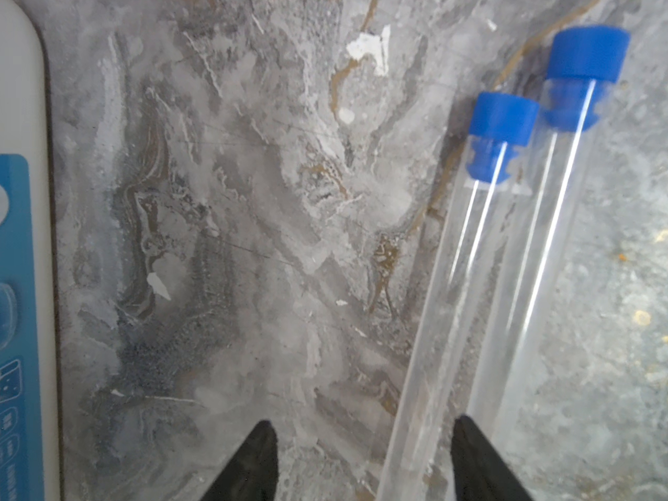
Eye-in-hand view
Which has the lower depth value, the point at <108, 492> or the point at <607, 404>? the point at <607, 404>
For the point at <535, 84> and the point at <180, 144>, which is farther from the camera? the point at <180, 144>
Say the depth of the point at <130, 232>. 149 millimetres
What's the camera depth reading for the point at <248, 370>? 146 millimetres
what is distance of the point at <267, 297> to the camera 135 millimetres
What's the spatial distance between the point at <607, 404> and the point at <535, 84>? 92 millimetres
